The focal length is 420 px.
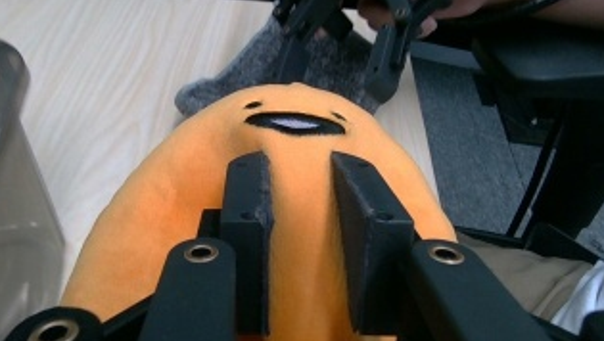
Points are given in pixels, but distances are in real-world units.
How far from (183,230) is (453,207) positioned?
1132 millimetres

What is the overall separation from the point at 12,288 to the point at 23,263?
0.048 feet

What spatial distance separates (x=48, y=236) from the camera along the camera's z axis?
0.731 ft

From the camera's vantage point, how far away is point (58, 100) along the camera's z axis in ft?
1.090

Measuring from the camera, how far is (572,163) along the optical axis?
0.472m

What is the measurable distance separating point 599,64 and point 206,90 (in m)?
0.301

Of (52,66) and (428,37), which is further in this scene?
(428,37)

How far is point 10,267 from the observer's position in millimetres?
175

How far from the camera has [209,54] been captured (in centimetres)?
39.3

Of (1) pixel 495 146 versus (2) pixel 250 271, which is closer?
(2) pixel 250 271

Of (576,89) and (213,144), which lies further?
(576,89)

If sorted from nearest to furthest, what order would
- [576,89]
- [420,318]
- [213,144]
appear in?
[420,318]
[213,144]
[576,89]

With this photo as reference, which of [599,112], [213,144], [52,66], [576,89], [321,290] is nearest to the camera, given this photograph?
[321,290]

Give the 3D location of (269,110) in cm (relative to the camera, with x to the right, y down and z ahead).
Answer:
(-1.1, -2.0, 13.8)

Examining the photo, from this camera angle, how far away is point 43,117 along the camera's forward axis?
31.8 cm

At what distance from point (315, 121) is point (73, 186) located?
22.3cm

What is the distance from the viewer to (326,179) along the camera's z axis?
110 mm

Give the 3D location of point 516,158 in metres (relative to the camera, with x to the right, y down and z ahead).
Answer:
(0.635, -0.038, 1.304)

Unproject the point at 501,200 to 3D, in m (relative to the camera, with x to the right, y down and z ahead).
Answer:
(0.539, 0.080, 1.193)

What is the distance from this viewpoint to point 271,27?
381mm

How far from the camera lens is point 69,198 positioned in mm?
274

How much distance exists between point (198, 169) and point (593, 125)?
1.443 ft
